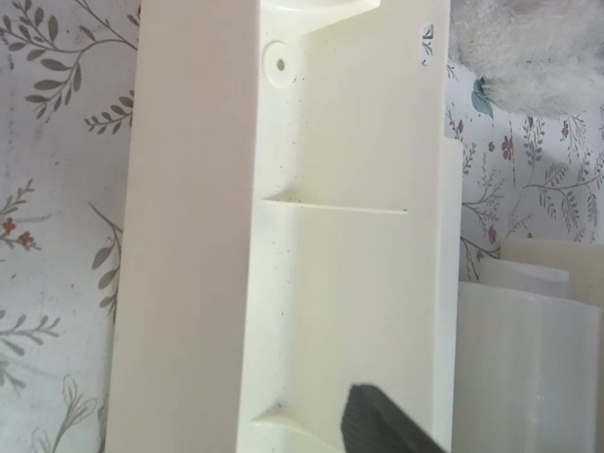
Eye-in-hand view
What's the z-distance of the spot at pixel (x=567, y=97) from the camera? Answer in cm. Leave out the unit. 32
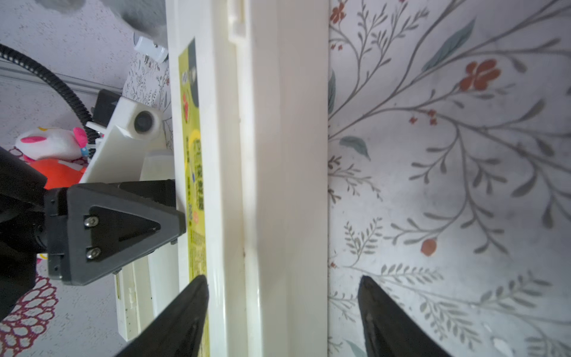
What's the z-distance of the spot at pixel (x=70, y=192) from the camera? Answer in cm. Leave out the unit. 14
